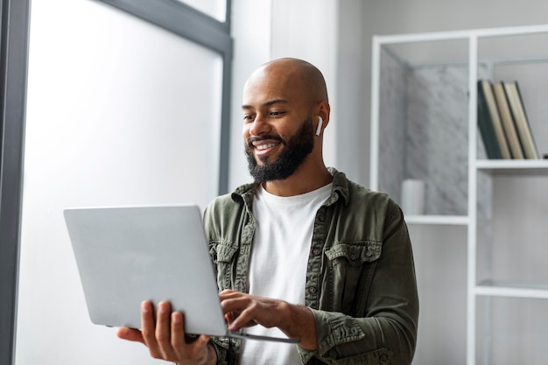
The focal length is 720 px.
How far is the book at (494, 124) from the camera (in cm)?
247.1
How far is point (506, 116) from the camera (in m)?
2.463
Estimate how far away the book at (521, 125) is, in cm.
244.9
